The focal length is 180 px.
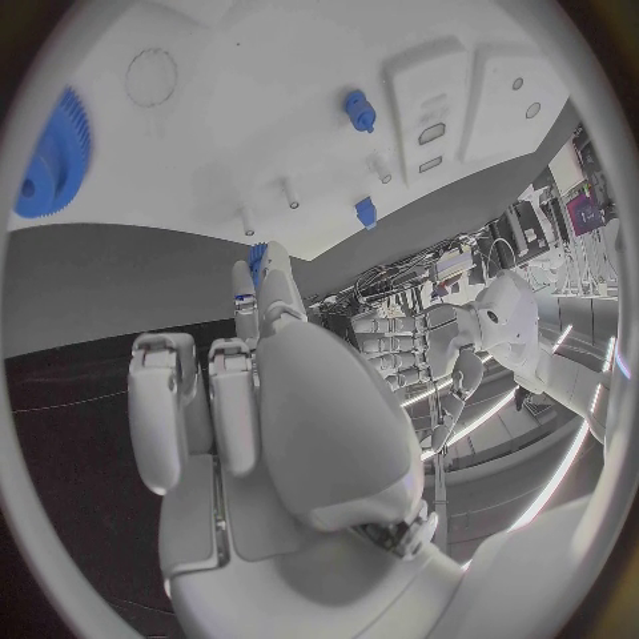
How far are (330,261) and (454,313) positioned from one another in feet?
0.729

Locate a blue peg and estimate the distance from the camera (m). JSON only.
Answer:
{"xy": [366, 212], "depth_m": 0.166}

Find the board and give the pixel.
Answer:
[240, 108]

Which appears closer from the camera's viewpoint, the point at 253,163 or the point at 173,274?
the point at 253,163

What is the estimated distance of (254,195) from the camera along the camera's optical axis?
118 millimetres

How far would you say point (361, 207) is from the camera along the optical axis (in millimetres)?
168

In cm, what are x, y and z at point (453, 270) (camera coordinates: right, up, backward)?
(66.2, 18.8, -68.9)

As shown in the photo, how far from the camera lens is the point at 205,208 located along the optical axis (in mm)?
106

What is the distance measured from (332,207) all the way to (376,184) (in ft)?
0.156

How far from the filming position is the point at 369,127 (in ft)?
0.234

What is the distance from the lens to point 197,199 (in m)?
0.095

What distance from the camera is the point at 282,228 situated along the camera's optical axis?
0.171m

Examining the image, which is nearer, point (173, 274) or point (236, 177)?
point (236, 177)

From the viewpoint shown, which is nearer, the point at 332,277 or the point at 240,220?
the point at 240,220

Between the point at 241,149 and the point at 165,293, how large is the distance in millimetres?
195

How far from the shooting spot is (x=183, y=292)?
208 mm

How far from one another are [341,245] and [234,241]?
17.2 cm

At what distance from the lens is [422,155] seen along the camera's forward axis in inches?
4.24

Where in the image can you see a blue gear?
(53, 149)

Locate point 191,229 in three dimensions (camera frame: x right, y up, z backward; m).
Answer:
(-0.097, 0.058, -0.116)
